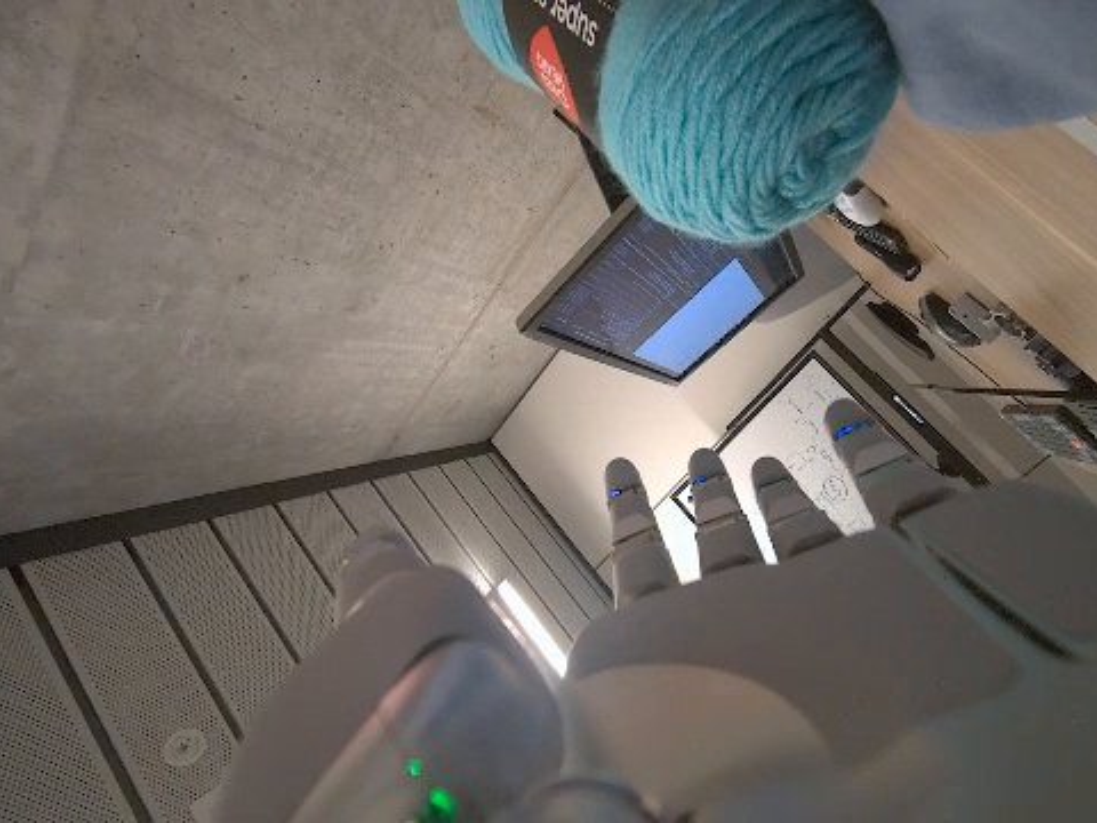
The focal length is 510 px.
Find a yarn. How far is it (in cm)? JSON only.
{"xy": [750, 83], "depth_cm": 16.5}
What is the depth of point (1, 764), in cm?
90.0
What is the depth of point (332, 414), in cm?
164.4
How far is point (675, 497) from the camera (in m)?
2.169
